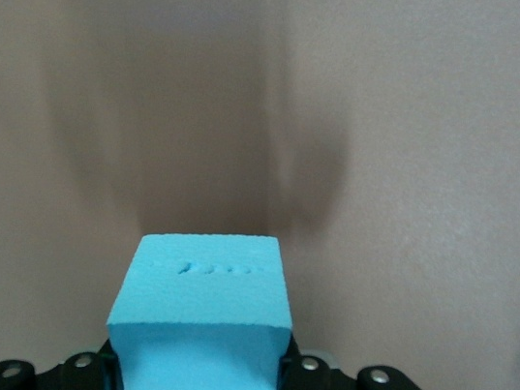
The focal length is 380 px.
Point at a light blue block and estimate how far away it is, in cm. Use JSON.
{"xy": [200, 321], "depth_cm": 11.5}
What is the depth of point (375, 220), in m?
0.171
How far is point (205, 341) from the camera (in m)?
0.116
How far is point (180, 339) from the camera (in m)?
0.116
